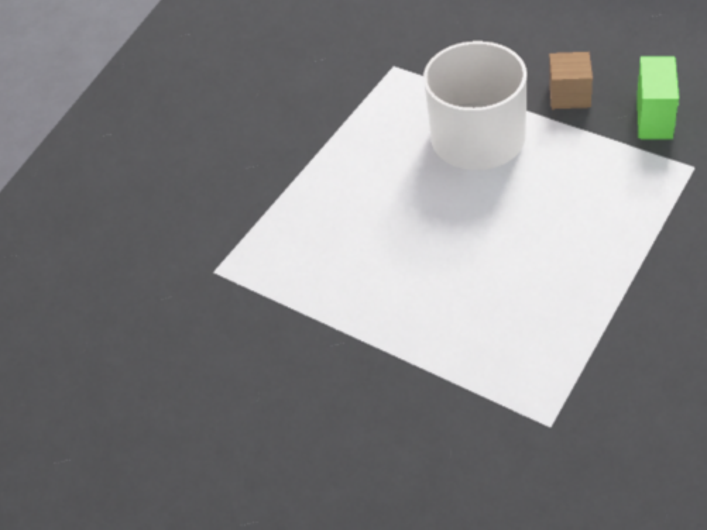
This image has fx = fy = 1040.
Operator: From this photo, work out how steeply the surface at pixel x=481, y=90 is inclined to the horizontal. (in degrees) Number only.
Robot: 89
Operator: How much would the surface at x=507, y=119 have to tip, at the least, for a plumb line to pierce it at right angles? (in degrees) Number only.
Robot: 89
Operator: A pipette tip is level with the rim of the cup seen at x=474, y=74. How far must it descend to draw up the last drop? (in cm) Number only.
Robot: 7.8
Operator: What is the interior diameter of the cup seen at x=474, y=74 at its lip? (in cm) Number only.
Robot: 9.2
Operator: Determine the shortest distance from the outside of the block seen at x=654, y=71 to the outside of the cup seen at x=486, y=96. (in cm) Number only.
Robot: 11.1
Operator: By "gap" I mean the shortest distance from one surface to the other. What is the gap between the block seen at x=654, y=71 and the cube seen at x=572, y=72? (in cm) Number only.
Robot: 4.7
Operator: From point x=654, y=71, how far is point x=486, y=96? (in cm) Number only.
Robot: 17.1
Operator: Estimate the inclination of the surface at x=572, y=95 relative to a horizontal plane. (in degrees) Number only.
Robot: 90
